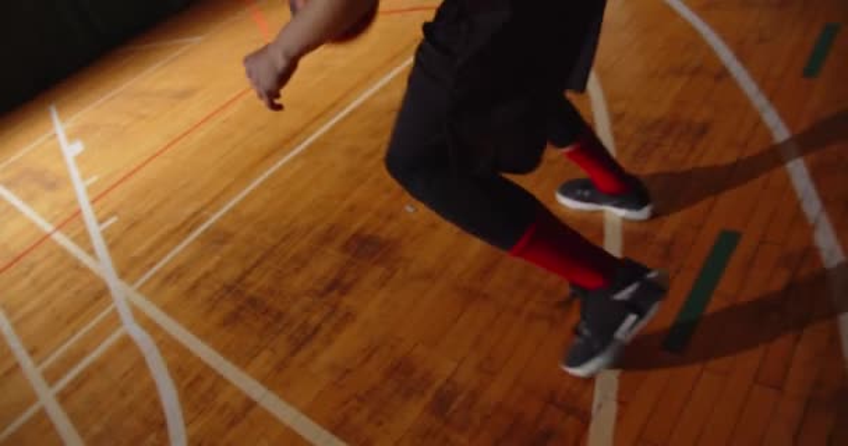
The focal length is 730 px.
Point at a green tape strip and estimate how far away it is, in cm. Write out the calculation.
Position in the image: (702, 291)
Opposite edges: (671, 350), (732, 232)
Apparent size = sqrt((732 - 671)^2 + (350 - 232)^2) = 133 px
True size ≈ 31.6 cm
Depth = focal length * true size / apparent size = 730 * 31.6 / 133 = 173.4 cm
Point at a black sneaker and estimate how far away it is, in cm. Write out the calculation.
Position in the image: (612, 318)
Opposite edges: (569, 372), (649, 269)
Apparent size = sqrt((649 - 569)^2 + (372 - 269)^2) = 130 px
True size ≈ 27.8 cm
Depth = focal length * true size / apparent size = 730 * 27.8 / 130 = 156.1 cm
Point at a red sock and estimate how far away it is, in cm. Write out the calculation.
Position in the image: (565, 252)
Opposite edges: (525, 233), (611, 276)
Apparent size = sqrt((611 - 525)^2 + (276 - 233)^2) = 96 px
True size ≈ 19.4 cm
Depth = focal length * true size / apparent size = 730 * 19.4 / 96 = 147.5 cm
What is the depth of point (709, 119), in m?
2.215
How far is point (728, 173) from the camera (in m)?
1.998
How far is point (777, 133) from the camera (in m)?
2.075
